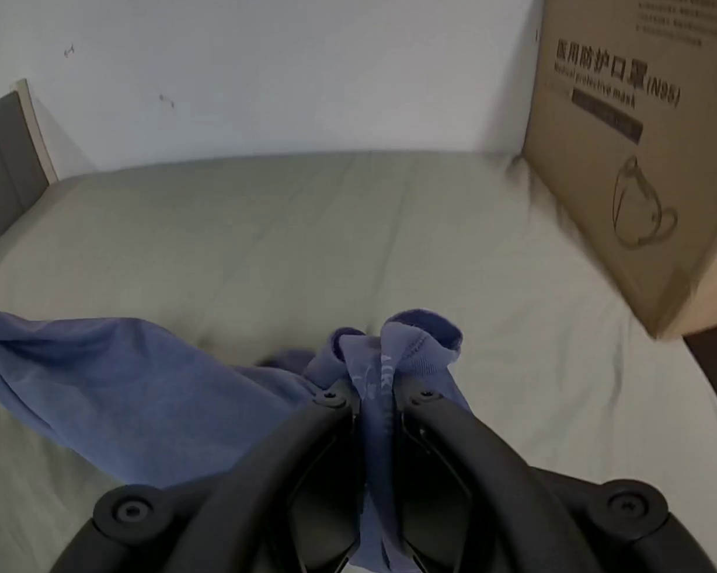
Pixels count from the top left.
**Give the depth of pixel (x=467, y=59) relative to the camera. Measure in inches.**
approximately 23.3 in

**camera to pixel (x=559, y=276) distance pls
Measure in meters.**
approximately 0.417 m

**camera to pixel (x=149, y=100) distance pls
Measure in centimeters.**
approximately 66.5 cm

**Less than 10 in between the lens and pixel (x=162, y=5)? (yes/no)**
no

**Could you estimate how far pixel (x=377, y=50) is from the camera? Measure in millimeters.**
approximately 591 mm

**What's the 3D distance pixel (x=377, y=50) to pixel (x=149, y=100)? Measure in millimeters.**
approximately 602 mm

